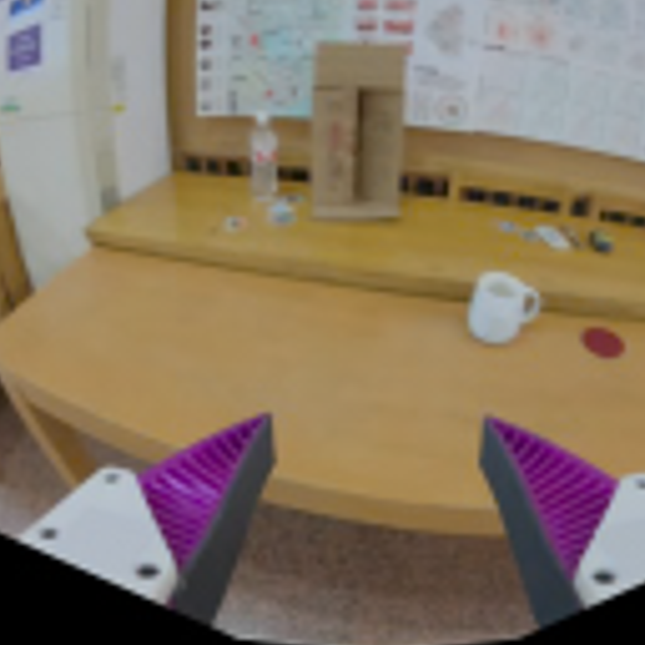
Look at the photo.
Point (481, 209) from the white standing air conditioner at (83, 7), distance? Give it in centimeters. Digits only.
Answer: 117
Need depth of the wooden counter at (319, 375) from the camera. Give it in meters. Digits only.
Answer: 0.67
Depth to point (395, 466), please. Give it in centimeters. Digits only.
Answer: 53
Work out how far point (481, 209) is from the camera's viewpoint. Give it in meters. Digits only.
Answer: 1.10
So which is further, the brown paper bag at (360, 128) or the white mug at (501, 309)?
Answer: brown paper bag
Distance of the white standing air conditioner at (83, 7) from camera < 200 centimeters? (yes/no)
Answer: yes
